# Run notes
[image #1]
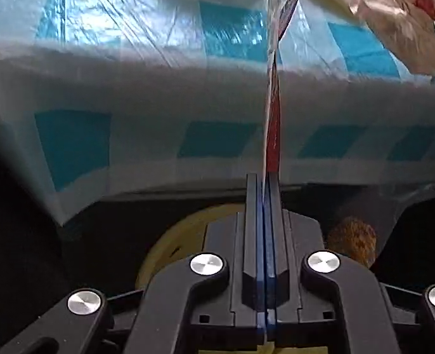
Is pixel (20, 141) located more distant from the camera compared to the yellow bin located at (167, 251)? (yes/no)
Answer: No
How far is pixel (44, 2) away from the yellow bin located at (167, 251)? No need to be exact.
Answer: About 10 inches apart.
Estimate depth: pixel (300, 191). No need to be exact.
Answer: Its depth is about 28 inches.
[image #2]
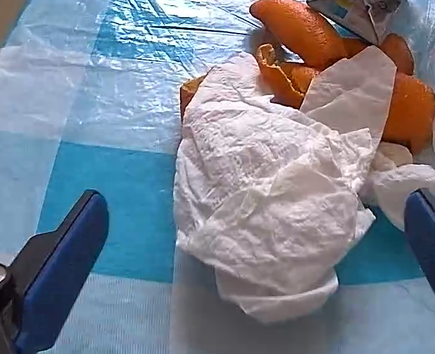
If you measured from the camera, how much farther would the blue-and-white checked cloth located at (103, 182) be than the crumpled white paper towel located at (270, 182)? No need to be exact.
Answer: By about 1 inch.
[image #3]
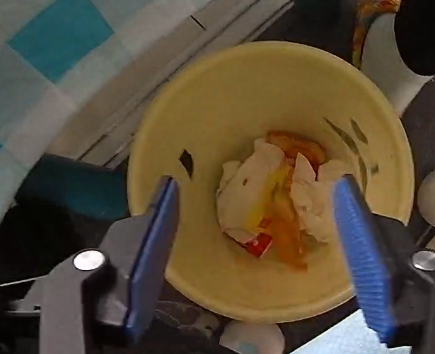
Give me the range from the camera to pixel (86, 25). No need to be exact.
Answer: Estimated at 9 inches.
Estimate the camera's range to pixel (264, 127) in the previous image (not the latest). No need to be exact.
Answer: Close to 6 inches.
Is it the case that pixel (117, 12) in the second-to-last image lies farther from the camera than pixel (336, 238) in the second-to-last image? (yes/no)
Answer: Yes
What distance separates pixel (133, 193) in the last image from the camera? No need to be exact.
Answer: Estimated at 12 inches.
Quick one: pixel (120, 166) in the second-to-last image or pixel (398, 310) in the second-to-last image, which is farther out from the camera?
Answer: Pixel (120, 166) in the second-to-last image is the more distant one.
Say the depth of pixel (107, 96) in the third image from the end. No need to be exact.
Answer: Roughly 9 inches from the viewpoint.
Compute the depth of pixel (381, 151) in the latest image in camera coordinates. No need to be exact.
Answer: Estimated at 12 inches.
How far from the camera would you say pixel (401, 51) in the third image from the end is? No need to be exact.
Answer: Roughly 7 inches from the viewpoint.
